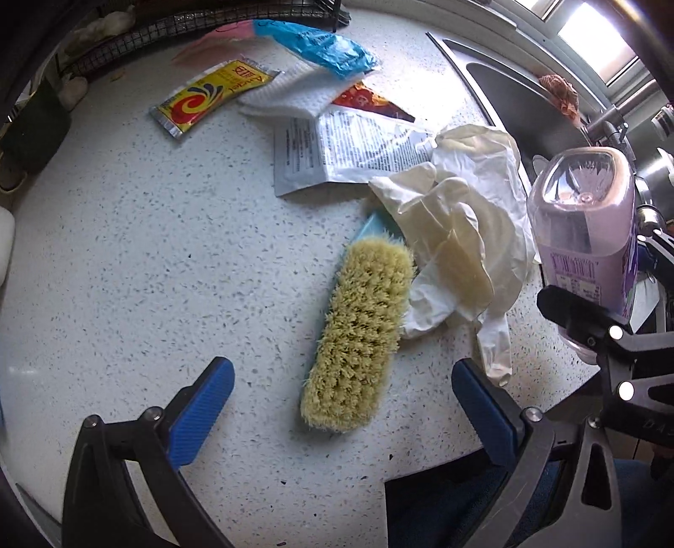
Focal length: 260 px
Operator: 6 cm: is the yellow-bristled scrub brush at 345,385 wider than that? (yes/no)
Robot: no
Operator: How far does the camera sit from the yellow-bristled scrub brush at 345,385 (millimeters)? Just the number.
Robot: 94
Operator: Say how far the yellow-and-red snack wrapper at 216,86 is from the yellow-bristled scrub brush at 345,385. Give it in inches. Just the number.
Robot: 8.6
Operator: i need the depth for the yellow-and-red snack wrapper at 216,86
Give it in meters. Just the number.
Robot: 0.138
